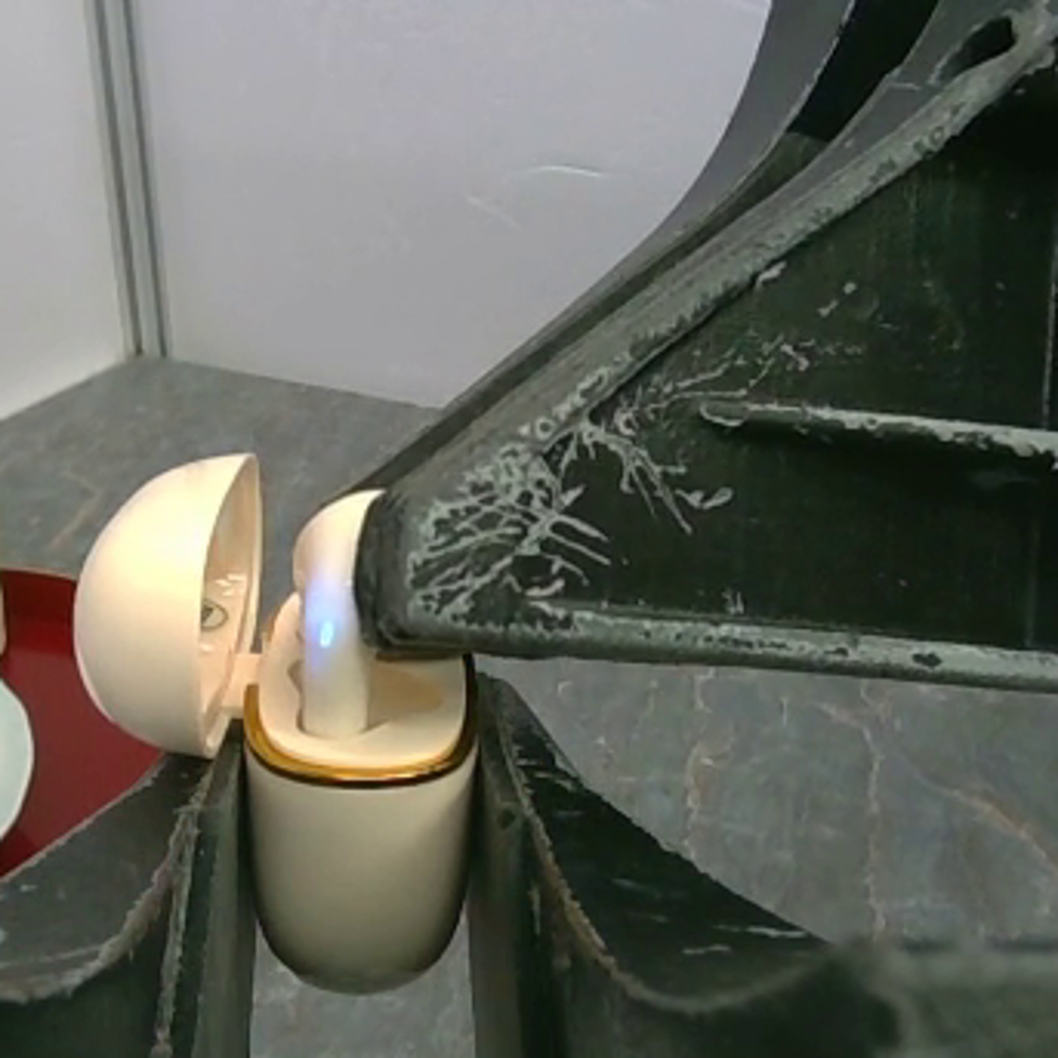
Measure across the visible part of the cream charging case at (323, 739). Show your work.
True size ~ 5.1 cm
Edges: (144, 489), (455, 923)
Apparent size = sqrt((455 - 144)**2 + (923 - 489)**2) = 534 px
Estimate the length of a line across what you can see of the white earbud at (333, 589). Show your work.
True size ~ 2.3 cm
Edges: (328, 738), (336, 501)
Apparent size = sqrt((336 - 328)**2 + (738 - 501)**2) = 237 px
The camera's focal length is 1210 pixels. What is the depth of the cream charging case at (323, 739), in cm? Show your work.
Depth = focal length * true size / apparent size = 1210 * 5.1 / 534 = 11.6 cm
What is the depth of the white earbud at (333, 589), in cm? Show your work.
Depth = focal length * true size / apparent size = 1210 * 2.3 / 237 = 11.7 cm
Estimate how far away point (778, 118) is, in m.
0.151
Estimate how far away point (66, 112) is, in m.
0.896
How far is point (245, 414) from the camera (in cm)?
86.9
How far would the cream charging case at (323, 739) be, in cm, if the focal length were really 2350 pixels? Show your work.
Depth = focal length * true size / apparent size = 2350 * 5.1 / 534 = 22.4 cm
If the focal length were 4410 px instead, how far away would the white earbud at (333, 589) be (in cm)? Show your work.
Depth = focal length * true size / apparent size = 4410 * 2.3 / 237 = 42.8 cm
